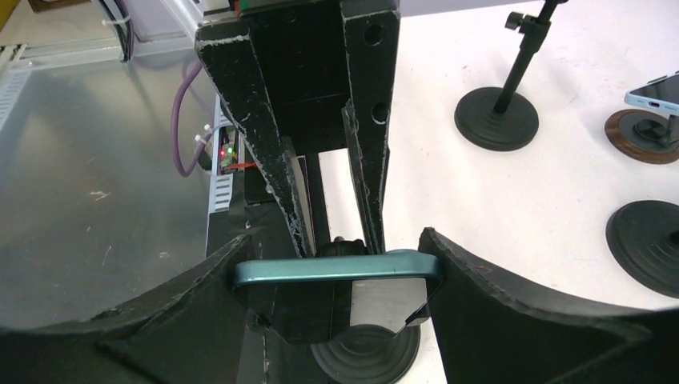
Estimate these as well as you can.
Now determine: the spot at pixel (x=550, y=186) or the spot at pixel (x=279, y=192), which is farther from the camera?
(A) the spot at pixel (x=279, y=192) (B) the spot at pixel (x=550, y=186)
(B) the spot at pixel (x=550, y=186)
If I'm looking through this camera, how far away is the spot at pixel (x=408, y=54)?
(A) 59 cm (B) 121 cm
(A) 59 cm
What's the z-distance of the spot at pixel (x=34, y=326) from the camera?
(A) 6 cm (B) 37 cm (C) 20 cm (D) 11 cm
(B) 37 cm
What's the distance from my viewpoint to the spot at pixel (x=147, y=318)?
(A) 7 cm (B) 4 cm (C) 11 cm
(A) 7 cm
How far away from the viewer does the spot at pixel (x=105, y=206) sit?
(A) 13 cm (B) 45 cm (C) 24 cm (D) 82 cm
(B) 45 cm
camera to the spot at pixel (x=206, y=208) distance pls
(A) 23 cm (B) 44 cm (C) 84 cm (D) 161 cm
(B) 44 cm
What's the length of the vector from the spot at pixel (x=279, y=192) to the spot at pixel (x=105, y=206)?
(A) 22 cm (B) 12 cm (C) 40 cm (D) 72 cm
(C) 40 cm
